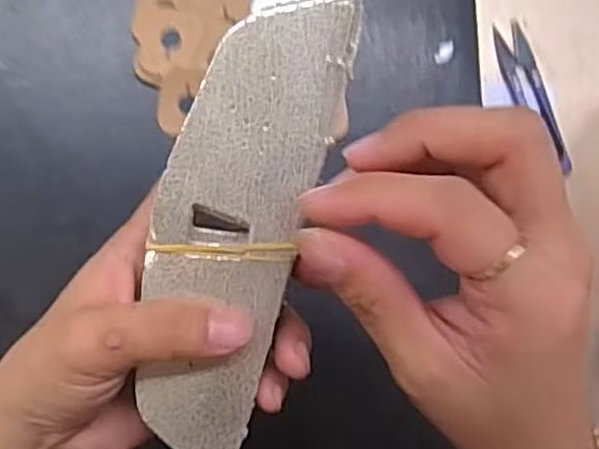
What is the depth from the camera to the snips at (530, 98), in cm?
42.9
